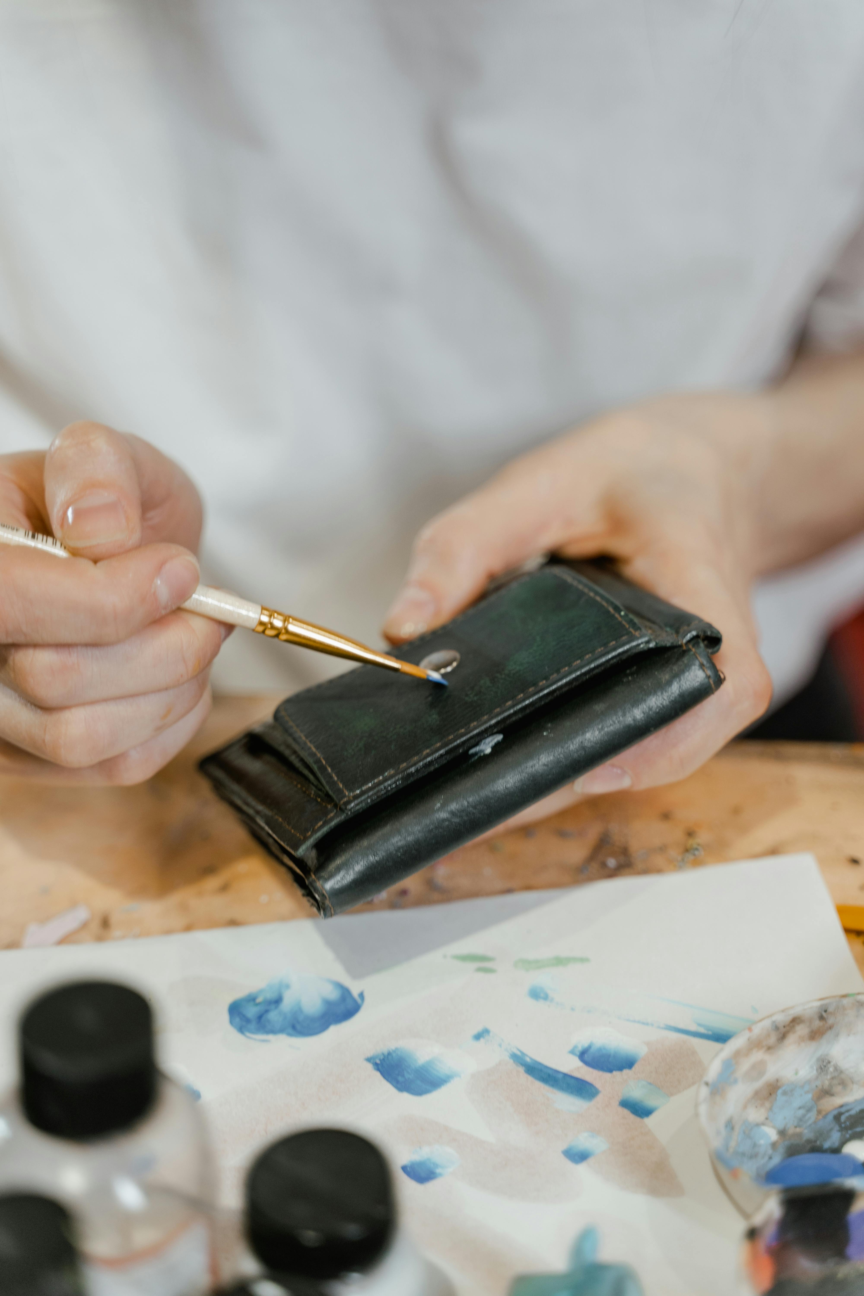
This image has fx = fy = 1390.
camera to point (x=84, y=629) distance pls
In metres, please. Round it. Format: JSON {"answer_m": 0.31}
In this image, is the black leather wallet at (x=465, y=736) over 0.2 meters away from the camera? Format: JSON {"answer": true}
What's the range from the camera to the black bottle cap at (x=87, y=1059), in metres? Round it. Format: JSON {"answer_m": 0.23}
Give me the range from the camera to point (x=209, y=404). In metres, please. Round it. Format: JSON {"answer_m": 0.44}
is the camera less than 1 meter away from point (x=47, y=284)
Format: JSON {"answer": true}
